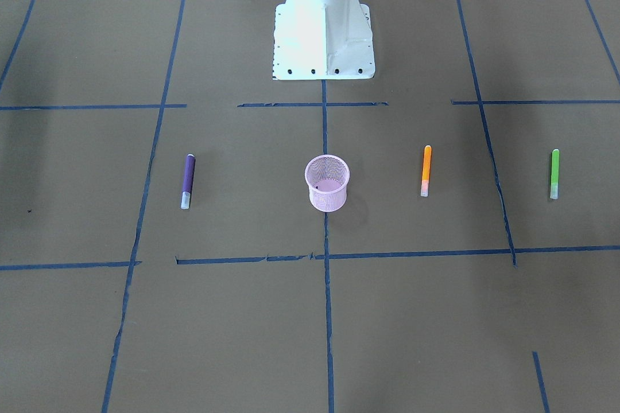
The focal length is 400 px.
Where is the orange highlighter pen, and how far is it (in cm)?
(426, 171), 92.0 cm
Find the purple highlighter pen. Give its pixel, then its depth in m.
(190, 164), 0.899 m
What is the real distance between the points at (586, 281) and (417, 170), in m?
0.43
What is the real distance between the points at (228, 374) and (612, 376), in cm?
72.9
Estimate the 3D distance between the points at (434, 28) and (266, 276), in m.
0.83
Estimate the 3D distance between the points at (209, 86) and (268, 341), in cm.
64.8
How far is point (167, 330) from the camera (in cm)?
76.0
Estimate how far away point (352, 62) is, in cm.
104.0
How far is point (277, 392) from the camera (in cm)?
72.6
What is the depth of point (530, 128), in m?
1.00
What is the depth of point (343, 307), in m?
0.79
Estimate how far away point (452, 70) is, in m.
1.06
